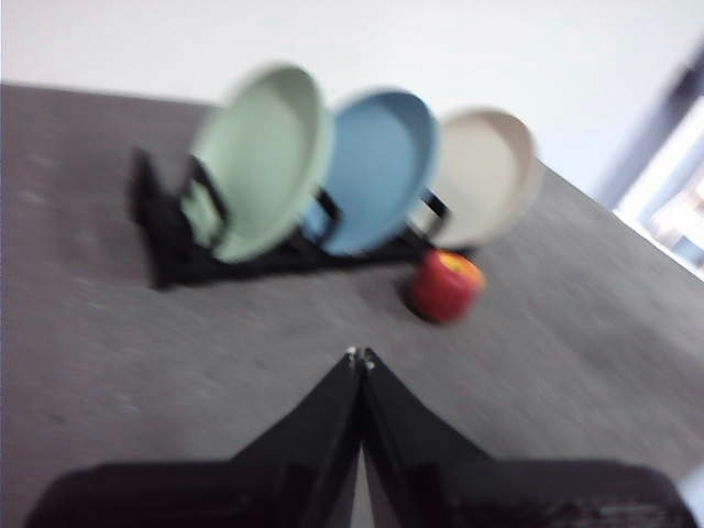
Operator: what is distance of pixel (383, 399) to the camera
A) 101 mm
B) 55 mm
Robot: A)
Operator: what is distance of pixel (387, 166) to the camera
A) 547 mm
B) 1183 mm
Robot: A)
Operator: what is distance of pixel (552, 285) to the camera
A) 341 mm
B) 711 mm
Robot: B)
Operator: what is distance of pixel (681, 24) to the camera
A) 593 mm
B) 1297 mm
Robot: B)
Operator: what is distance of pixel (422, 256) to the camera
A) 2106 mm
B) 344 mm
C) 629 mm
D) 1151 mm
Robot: C)
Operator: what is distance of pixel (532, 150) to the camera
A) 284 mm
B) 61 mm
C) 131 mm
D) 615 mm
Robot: D)
